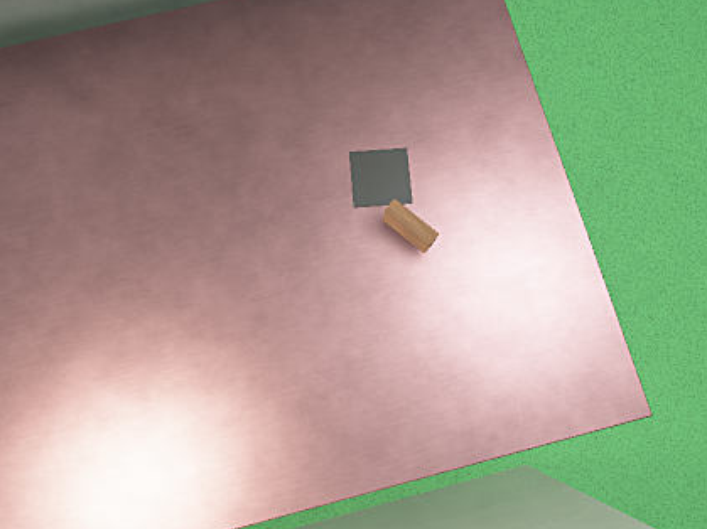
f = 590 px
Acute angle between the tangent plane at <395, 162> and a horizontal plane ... 0°
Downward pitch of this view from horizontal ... 79°
